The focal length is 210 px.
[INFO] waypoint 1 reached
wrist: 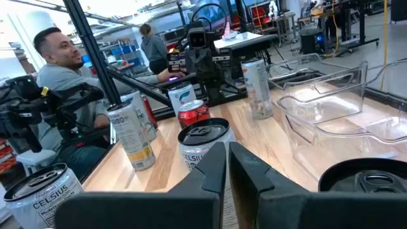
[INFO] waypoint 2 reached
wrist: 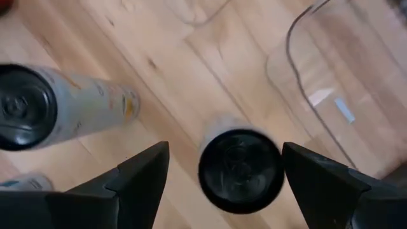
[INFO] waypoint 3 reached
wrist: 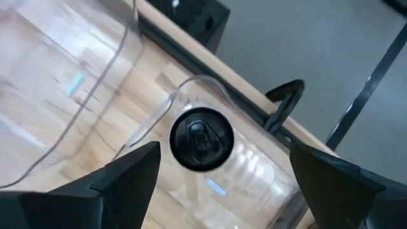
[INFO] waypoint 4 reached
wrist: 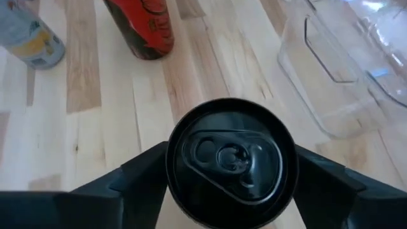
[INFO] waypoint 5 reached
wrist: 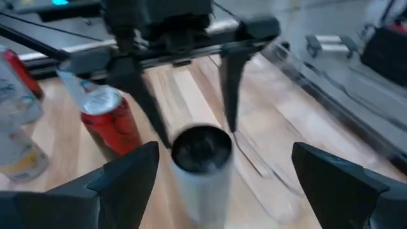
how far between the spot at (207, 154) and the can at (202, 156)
0.4 cm.
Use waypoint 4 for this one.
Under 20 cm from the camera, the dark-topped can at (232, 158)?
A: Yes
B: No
A
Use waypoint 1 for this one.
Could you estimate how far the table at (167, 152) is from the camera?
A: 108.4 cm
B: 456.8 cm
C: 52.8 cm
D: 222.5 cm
C
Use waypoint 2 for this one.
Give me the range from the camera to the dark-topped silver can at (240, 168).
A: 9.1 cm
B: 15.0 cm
A
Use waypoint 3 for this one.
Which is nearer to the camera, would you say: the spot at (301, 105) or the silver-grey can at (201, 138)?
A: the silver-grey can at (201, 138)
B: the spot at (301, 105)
A
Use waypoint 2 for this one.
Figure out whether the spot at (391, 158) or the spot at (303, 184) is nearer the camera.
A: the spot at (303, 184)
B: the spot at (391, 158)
A
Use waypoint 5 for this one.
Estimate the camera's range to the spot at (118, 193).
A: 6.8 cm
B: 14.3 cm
A
